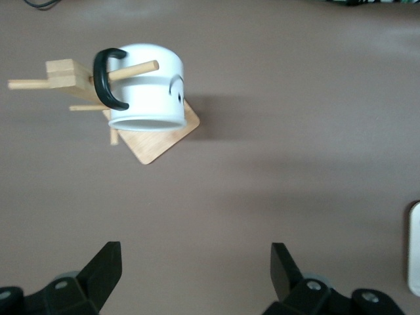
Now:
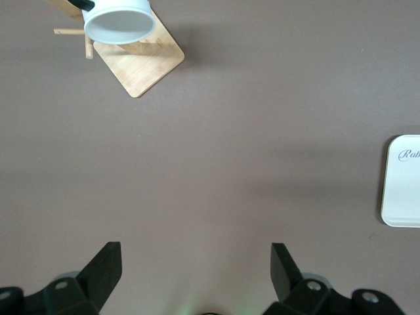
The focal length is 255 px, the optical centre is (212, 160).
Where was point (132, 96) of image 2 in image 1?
[143, 163]
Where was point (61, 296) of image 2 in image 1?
on the gripper
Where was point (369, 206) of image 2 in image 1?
[395, 274]
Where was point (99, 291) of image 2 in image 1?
on the gripper
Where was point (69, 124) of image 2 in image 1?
[72, 191]
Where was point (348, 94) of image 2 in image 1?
[366, 160]
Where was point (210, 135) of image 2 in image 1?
[226, 203]
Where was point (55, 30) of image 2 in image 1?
[71, 107]
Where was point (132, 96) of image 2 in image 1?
[144, 162]
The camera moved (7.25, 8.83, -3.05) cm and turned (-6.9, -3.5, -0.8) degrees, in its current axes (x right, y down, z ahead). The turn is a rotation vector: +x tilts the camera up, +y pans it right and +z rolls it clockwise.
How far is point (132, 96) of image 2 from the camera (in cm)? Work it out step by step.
In image 1: (143, 163)
Lens distortion: small
Without the rotation = (143, 163) rotated by (6.9, 3.5, 0.8) degrees = (159, 132)
Shift in y = 132 - 96 = 36 px
Pixels from centre = 132 - 160 = -28 px
Depth = (focal length * move down - pixels from centre * move ahead) / shift = (255 * 8.83 - (-28) * (-3.05)) / 36 = (2251.65 - 85.4) / 36 = 2166.25 / 36 = 60.2 cm
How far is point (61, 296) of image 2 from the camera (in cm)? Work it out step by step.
In image 1: it moves with the camera, so can't triangulate
Depth by eye: about 9.9 cm
